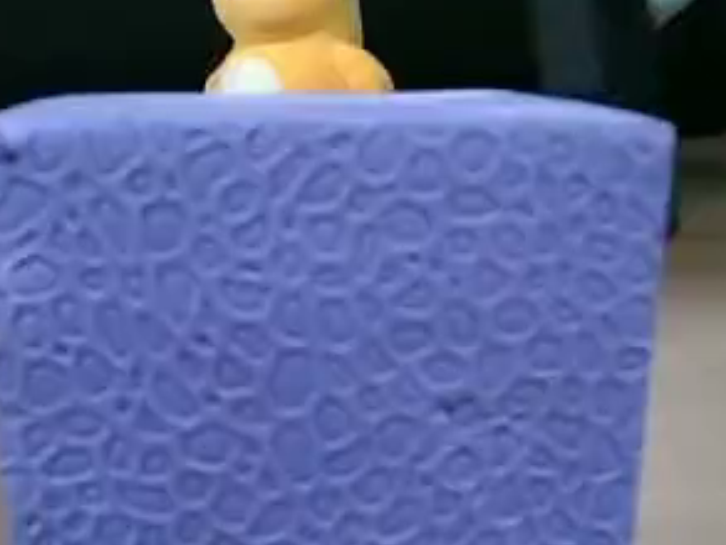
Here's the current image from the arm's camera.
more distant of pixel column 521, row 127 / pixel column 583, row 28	Pixel column 583, row 28.
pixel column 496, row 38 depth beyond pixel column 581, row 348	1206 mm.
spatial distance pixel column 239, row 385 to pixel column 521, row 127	33 mm.
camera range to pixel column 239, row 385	85 mm.
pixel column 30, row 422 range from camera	83 mm.
